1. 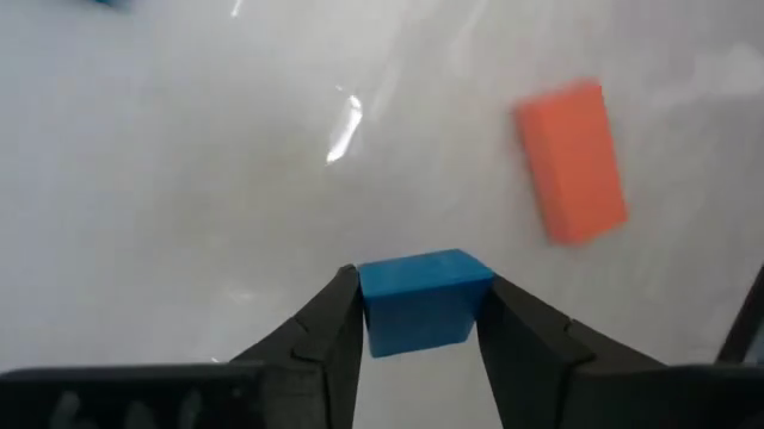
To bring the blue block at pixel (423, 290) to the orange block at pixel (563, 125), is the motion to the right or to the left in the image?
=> right
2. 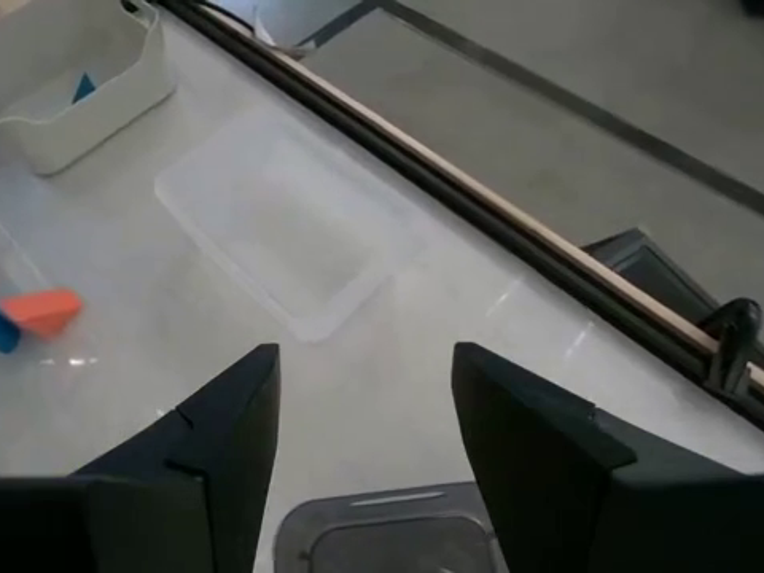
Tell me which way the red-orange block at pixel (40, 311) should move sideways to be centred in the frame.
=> right
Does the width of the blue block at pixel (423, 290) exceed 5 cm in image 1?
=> no
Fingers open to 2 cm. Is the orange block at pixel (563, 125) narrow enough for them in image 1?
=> no
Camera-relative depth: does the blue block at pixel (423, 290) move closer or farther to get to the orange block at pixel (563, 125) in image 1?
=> farther
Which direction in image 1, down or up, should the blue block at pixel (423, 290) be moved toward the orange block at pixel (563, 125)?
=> up
